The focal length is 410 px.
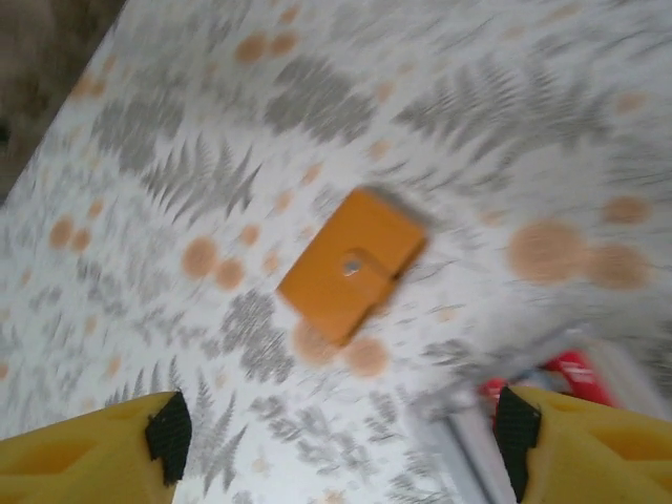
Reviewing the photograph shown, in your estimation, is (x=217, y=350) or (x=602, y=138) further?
(x=217, y=350)

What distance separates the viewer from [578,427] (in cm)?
6.9

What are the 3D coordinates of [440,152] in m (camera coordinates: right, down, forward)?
(0.080, -0.078, 0.324)

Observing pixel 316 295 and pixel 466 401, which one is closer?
pixel 466 401

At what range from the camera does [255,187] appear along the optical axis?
38.5 centimetres

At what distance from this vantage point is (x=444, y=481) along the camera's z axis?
0.256m

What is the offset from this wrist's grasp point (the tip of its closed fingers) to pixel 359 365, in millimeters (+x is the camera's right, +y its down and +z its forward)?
(14, 47, 205)

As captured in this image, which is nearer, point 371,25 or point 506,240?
point 506,240

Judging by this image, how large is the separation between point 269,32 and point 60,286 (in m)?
0.362

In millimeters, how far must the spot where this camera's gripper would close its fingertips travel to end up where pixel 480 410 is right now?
168

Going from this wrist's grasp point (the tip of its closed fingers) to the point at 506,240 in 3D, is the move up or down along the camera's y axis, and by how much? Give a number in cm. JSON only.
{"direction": "up", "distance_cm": 4.3}

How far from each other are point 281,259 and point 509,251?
0.591 feet

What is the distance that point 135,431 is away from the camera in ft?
0.234

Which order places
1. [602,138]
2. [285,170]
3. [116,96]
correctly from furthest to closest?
1. [116,96]
2. [285,170]
3. [602,138]

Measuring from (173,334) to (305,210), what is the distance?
16.4 cm

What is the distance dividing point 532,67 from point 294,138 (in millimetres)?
208

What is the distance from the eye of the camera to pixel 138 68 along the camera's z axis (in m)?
0.517

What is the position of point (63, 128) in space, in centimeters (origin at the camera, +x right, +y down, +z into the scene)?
(-36.9, -16.4, 54.2)

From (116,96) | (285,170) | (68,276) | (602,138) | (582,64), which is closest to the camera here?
(602,138)

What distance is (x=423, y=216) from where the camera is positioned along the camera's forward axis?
31.4cm

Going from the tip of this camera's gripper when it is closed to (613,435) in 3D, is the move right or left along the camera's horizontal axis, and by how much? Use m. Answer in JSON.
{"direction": "right", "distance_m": 0.047}

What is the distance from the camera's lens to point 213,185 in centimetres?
40.7

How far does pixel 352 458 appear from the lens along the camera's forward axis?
281 millimetres

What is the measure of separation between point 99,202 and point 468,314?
0.421 meters

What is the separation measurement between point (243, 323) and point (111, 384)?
0.494 feet

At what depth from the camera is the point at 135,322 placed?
15.41 inches

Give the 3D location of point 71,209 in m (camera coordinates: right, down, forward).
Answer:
(-0.318, -0.050, 0.483)
